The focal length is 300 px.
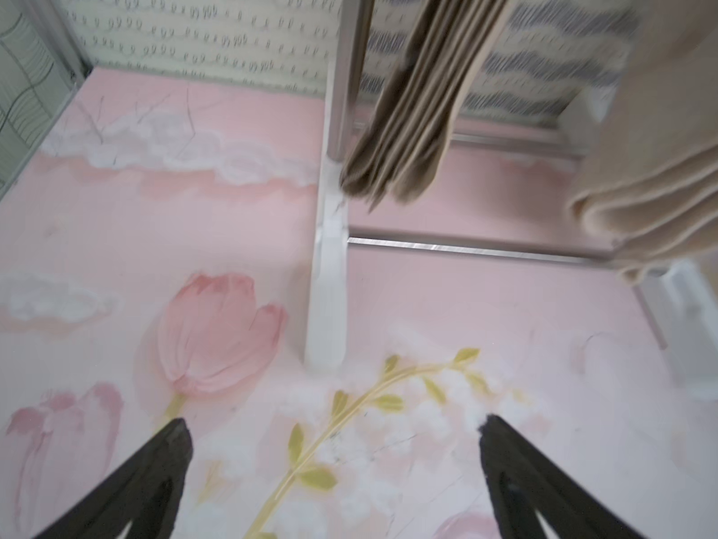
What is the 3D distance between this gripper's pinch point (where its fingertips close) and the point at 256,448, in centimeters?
17.6

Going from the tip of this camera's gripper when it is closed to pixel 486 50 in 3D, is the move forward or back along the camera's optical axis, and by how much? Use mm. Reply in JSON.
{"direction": "forward", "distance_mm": 54}

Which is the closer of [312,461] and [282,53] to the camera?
[312,461]

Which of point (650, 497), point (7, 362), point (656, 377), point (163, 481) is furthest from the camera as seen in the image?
point (656, 377)

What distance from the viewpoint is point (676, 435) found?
302mm

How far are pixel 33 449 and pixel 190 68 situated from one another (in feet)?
1.510

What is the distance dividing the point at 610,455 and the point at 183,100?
1.936 ft

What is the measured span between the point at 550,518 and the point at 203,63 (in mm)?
556

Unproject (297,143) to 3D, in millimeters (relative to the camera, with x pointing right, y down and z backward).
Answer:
(-82, -154, -386)

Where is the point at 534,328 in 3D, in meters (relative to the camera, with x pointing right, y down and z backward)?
(0.178, 0.056, -0.326)

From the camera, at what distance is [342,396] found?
261 millimetres

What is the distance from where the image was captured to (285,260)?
1.015 ft

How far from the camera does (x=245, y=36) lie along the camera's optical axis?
0.394 meters

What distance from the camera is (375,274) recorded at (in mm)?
321

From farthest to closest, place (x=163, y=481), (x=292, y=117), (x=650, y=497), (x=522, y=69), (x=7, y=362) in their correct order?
(x=522, y=69)
(x=292, y=117)
(x=650, y=497)
(x=7, y=362)
(x=163, y=481)

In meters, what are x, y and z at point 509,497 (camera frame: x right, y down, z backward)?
(0.041, 0.058, -0.087)

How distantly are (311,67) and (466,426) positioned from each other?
1.515ft

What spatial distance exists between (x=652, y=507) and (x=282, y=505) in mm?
299

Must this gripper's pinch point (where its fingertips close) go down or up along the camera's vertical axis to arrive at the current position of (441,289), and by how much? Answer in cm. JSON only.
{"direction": "up", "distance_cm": 3.0}

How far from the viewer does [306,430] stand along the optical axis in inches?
9.63

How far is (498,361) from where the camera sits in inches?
11.88

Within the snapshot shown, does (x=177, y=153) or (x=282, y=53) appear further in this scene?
(x=282, y=53)

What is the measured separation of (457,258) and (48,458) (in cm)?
39.2

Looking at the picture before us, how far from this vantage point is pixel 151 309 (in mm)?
264

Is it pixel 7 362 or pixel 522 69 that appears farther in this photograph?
pixel 522 69

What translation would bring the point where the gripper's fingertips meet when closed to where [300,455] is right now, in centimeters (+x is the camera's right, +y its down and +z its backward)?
(-3.9, 8.7, -14.0)

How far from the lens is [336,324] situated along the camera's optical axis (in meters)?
0.242
